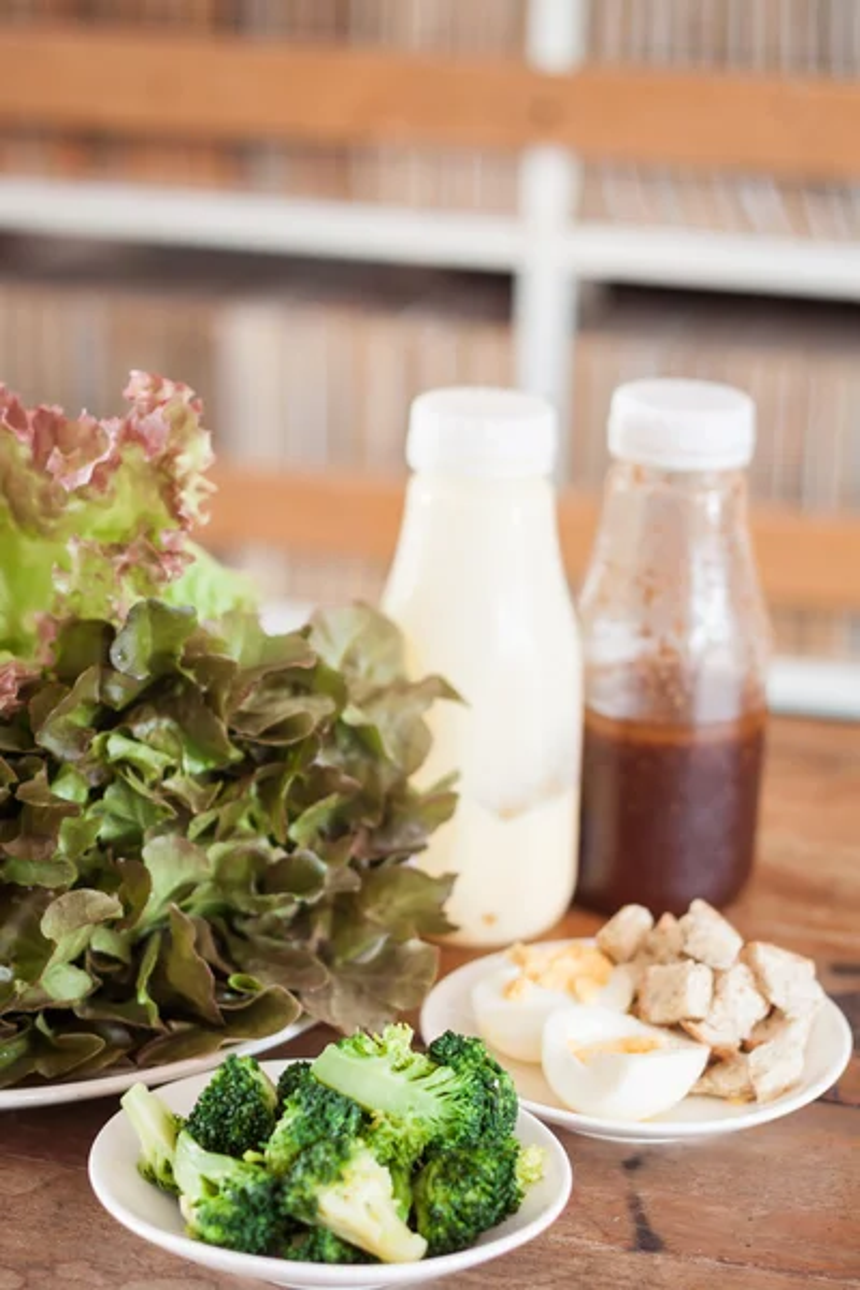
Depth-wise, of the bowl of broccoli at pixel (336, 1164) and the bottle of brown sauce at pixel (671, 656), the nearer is the bowl of broccoli.
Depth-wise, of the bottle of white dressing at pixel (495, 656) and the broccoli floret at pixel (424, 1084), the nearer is the broccoli floret.
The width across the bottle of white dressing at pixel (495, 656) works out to 5.1 centimeters.
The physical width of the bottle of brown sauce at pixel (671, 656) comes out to 5.6 centimeters.
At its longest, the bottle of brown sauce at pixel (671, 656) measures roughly 16.5 centimeters.
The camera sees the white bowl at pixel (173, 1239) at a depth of 67.0 centimeters.
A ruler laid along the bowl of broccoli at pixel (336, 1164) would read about 11.4 centimeters.
